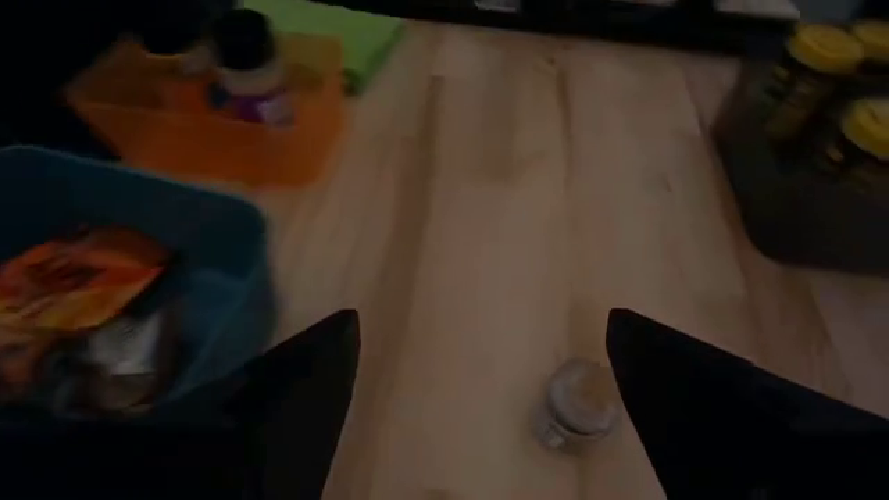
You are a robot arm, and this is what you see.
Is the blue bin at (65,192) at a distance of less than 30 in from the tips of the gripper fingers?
yes
